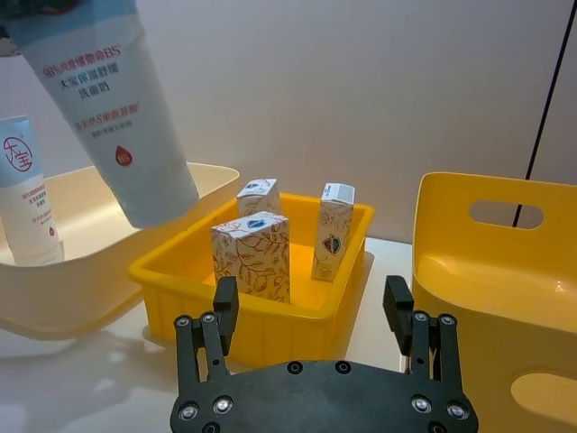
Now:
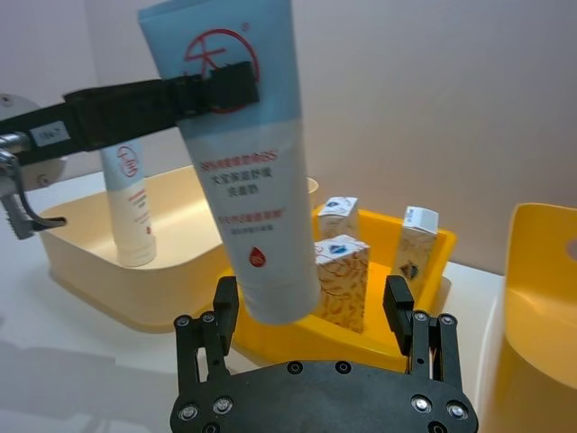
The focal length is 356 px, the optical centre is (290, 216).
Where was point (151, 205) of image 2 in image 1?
[54, 206]
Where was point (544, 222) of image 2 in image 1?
[447, 189]
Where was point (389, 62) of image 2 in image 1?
[297, 47]
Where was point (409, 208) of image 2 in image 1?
[327, 185]
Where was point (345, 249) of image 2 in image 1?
[264, 223]
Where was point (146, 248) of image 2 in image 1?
[50, 252]
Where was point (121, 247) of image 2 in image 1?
[18, 253]
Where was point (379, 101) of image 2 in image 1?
[291, 85]
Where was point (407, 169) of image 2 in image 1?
[323, 151]
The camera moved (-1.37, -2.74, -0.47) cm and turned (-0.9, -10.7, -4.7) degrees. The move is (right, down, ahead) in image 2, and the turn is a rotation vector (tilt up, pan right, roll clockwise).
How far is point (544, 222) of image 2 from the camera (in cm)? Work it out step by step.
In image 1: (447, 189)
Lens distortion: small
Corrected for the turn = (447, 189) rotated by (0.9, 10.7, 4.7) degrees = (537, 197)
Shift in y = 197 - 222 = -25 px
Pixels from centre = 197 - 216 = -19 px
Depth = (focal length * move down - pixels from centre * move ahead) / shift = (356 * (-2.74) - (-19) * (-0.47)) / (-25) = (-975.44 - 8.93) / (-25) = -984.37 / (-25) = 39.4 cm
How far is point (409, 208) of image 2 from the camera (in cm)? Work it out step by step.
In image 1: (327, 185)
Lens distortion: small
Corrected for the turn = (327, 185) rotated by (0.9, 10.7, 4.7) degrees = (399, 184)
Shift in y = 184 - 208 = -24 px
Pixels from centre = 184 - 216 = -32 px
Depth = (focal length * move down - pixels from centre * move ahead) / shift = (356 * (-2.74) - (-32) * (-0.47)) / (-24) = (-975.44 - 15.04) / (-24) = -990.48 / (-24) = 41.3 cm
